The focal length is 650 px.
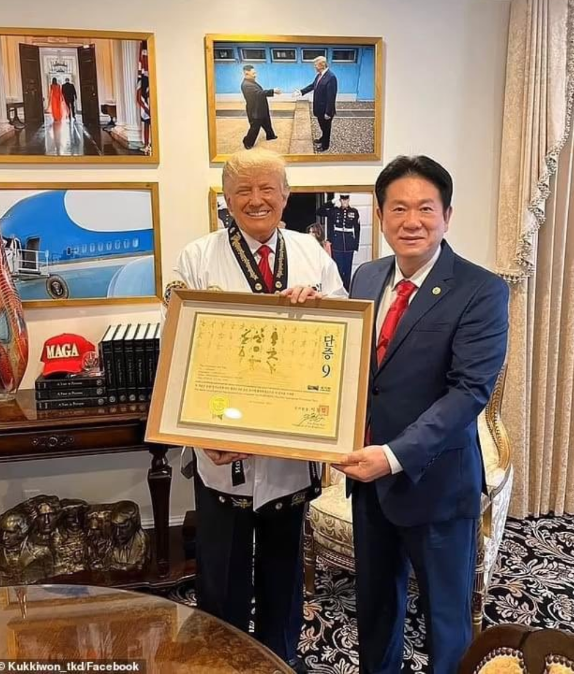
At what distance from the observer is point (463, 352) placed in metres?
1.58

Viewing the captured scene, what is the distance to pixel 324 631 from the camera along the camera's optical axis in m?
2.44

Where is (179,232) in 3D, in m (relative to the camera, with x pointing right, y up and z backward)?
(-0.47, 0.46, -2.87)

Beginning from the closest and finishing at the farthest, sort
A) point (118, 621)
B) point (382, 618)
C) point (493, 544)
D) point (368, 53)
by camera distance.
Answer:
point (118, 621) < point (382, 618) < point (493, 544) < point (368, 53)

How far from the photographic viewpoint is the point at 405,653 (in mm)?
2312

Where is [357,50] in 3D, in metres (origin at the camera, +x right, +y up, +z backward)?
(0.30, 1.24, -2.83)

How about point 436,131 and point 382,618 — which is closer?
point 382,618

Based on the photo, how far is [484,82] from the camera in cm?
300

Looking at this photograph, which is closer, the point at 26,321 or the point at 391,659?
the point at 391,659

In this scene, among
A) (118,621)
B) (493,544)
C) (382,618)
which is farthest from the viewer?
(493,544)

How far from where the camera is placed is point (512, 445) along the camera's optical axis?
318cm

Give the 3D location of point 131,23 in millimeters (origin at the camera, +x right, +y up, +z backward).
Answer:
(-633, 1281, -2664)

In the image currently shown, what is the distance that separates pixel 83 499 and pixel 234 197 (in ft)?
5.89

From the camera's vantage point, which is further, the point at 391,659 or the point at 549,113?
the point at 549,113

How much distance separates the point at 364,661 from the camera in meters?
1.90

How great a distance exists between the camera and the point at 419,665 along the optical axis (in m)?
2.25

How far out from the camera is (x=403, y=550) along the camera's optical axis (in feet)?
6.03

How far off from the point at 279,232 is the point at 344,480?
1.20 metres

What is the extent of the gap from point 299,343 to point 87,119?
161 cm

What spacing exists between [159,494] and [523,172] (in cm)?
210

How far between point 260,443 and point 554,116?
2.14 metres

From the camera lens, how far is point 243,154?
1.78 m

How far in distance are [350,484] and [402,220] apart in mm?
744
